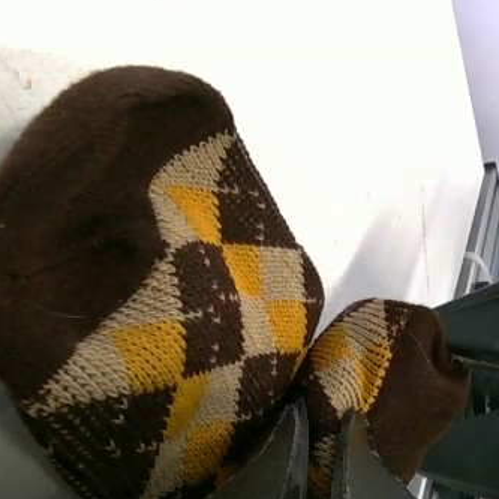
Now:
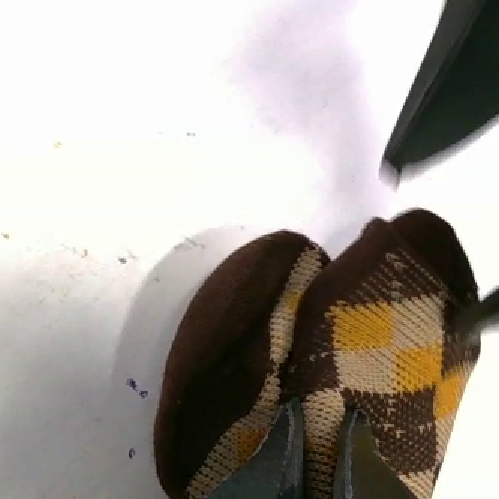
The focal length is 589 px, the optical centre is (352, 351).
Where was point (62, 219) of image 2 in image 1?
[6, 28]
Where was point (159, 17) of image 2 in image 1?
out of view
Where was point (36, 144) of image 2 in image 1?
out of view
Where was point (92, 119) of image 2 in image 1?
out of view
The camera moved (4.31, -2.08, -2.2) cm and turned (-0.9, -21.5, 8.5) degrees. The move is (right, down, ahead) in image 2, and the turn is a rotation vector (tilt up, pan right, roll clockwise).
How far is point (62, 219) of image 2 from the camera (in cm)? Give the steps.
Same point in image 1: (6, 28)
Lens distortion: too large to triangulate
Depth ≈ 14.2 cm
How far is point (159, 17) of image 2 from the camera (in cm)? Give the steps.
Same point in image 1: out of view, so can't triangulate
Depth ≈ 17.2 cm
